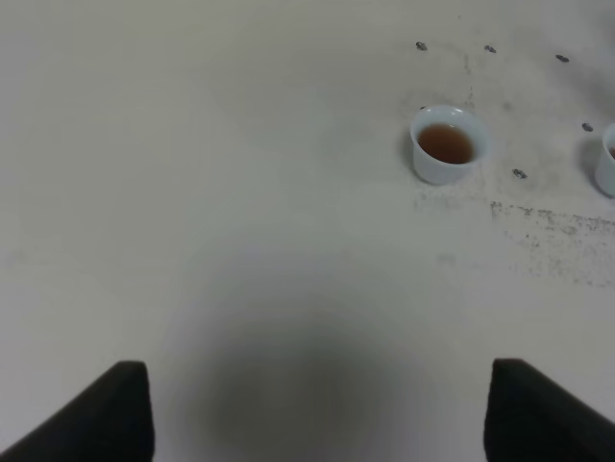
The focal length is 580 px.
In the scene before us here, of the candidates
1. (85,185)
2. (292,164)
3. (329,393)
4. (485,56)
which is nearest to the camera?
(329,393)

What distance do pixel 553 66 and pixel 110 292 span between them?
45.2 centimetres

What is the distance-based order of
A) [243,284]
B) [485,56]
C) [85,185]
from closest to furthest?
[243,284] < [85,185] < [485,56]

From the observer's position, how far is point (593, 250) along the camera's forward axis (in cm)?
43.6

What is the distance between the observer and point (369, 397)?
0.349 meters

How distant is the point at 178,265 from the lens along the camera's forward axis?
15.25 inches

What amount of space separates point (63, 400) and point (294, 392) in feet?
0.423

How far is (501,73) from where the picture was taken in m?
0.550

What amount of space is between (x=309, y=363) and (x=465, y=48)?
0.362 metres

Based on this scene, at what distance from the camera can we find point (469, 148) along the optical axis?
1.489ft

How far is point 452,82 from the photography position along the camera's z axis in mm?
534

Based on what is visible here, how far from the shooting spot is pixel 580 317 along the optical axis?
0.399 metres

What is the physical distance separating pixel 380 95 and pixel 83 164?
0.251 metres

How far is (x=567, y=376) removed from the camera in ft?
1.218

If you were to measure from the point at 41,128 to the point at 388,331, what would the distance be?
29.8cm

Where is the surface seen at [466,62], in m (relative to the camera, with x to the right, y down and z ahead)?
(0.150, -0.156, 0.554)

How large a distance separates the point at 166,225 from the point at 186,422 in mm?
137

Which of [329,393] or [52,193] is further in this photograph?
[52,193]

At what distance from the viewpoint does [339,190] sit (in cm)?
44.2

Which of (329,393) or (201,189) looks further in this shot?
(201,189)

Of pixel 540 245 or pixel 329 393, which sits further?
pixel 540 245

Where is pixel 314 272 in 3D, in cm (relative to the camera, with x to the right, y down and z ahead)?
(0.6, 3.1, 39.6)

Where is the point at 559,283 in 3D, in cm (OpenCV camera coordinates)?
(17.8, 3.9, 41.4)
